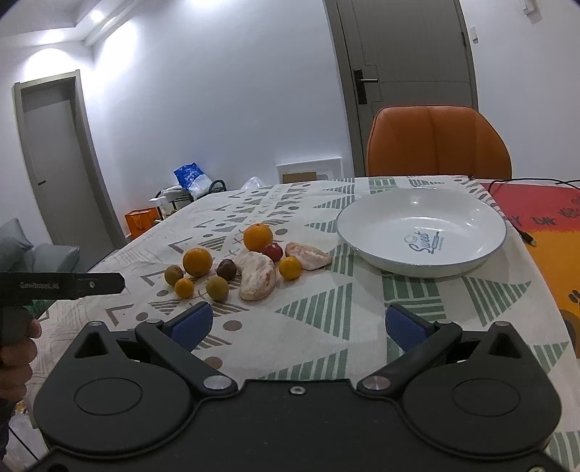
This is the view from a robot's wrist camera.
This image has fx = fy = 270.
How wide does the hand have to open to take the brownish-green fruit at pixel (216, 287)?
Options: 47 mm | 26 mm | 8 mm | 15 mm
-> 26 mm
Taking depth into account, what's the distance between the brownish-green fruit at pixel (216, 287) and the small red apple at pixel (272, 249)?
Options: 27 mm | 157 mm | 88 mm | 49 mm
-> 88 mm
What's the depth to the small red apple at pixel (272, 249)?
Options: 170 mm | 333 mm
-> 333 mm
